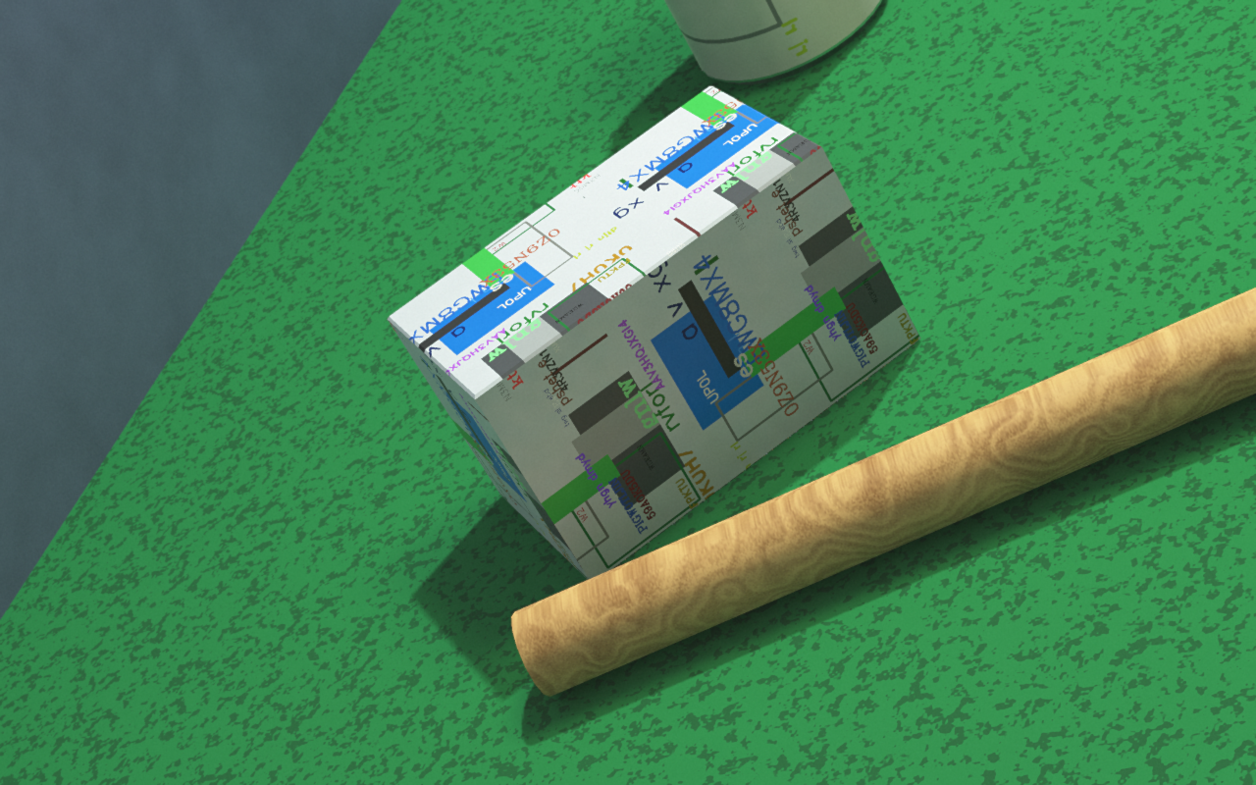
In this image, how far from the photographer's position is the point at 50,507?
96.4 cm

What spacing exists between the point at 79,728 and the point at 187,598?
0.056m

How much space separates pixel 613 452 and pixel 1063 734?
0.174 metres

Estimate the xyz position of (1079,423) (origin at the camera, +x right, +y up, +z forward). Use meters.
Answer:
(0.116, -0.008, 0.716)

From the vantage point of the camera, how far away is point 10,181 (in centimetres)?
97.0

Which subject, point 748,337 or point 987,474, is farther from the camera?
point 748,337

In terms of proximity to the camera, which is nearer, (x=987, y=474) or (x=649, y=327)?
(x=987, y=474)

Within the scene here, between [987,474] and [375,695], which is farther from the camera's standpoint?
[375,695]

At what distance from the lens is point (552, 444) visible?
30.39 inches

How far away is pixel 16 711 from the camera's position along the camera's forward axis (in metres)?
0.886

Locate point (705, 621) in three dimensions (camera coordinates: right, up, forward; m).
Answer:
(0.021, -0.061, 0.742)

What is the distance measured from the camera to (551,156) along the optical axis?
1.012 metres

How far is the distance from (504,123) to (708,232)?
0.968ft

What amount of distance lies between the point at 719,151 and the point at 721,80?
19.2 centimetres

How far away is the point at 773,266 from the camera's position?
0.783m

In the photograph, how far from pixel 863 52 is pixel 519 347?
0.251 metres

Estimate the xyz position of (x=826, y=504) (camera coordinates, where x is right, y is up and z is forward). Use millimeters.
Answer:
(52, -30, 731)

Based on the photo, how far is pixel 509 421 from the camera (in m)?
0.764

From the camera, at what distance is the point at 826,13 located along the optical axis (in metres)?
0.961

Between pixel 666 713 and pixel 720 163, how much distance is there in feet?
0.532

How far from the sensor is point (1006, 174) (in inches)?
33.91
